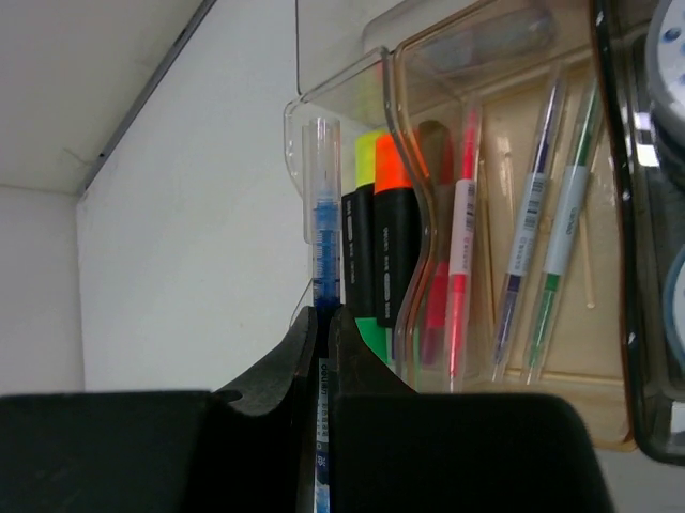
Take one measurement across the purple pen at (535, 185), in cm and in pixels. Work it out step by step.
Physical span ≈ 15.5 cm
Opposite edges: (494, 379), (561, 65)
Apparent span = √((561 − 494)² + (379 − 65)²) = 321 px
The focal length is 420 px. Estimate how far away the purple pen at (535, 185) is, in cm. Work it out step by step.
Distance = focal length × physical span / apparent span = 420 × 15.5 / 321 = 20.3 cm
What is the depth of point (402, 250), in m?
0.218
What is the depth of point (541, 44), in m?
0.192
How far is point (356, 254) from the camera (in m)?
0.241
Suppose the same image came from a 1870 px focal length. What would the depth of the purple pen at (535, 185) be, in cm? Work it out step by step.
Distance = focal length × physical span / apparent span = 1870 × 15.5 / 321 = 90.3 cm
